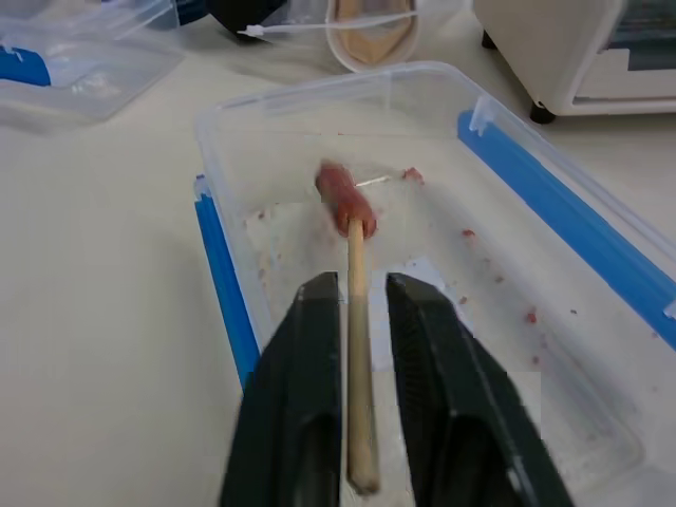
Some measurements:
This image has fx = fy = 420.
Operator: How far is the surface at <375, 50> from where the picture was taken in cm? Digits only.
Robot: 35.7
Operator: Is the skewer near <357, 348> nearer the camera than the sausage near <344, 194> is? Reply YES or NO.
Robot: YES
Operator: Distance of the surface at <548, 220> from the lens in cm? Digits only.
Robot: 18.7
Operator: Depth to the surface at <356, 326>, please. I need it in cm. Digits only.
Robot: 9.7
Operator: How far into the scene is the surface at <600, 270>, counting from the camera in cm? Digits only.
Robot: 16.8
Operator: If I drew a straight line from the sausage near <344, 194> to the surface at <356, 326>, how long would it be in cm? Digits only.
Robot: 10.1
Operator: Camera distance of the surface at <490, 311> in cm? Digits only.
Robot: 19.6
